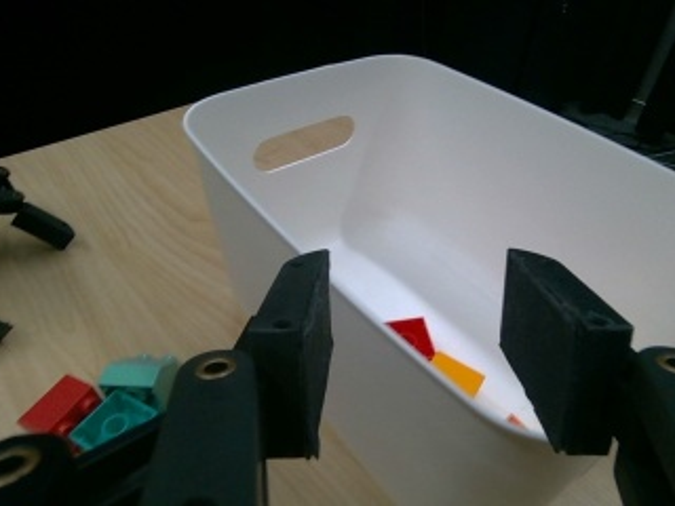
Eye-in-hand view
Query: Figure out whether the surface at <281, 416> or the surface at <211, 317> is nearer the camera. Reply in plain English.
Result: The nearer one is the surface at <281, 416>.
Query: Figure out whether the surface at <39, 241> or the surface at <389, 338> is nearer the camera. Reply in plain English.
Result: The nearer one is the surface at <389, 338>.
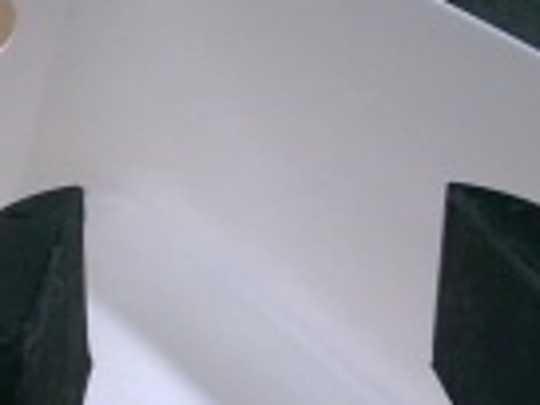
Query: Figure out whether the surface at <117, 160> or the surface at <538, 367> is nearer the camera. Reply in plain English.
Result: The nearer one is the surface at <538, 367>.
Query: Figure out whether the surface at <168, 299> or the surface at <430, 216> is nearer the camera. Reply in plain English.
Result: The nearer one is the surface at <430, 216>.
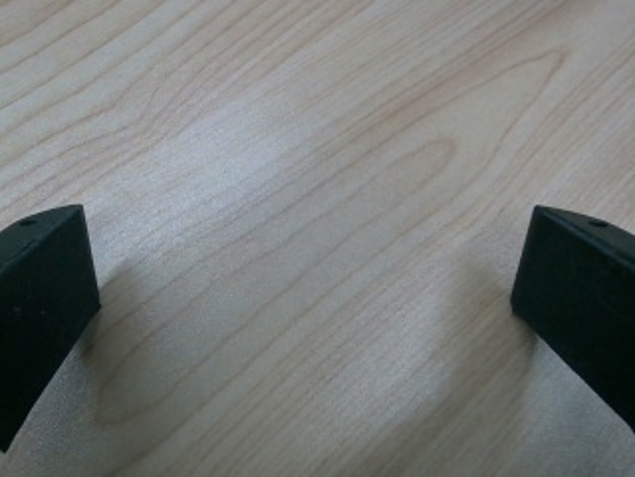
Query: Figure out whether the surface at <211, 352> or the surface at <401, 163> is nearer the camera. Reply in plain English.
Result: The nearer one is the surface at <211, 352>.
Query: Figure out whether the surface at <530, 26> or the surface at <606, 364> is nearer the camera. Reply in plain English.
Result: The nearer one is the surface at <606, 364>.
